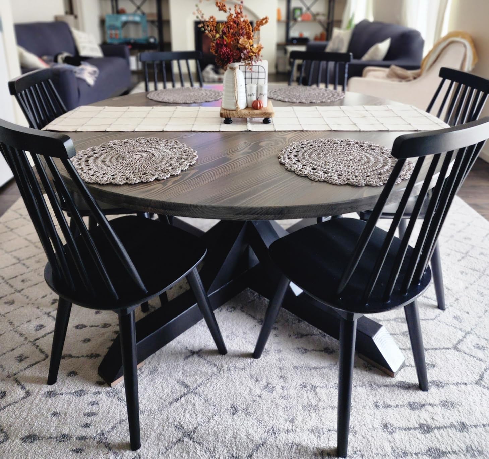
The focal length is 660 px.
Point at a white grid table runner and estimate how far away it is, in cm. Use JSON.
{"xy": [214, 122], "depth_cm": 243.9}
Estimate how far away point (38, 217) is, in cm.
187.6
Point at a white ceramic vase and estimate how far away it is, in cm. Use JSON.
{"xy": [231, 87], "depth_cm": 236.4}
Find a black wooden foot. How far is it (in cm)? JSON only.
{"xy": [130, 375], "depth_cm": 198.7}
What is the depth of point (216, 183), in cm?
192.7
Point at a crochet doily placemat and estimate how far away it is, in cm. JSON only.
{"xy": [342, 162], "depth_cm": 202.7}
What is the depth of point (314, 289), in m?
1.958
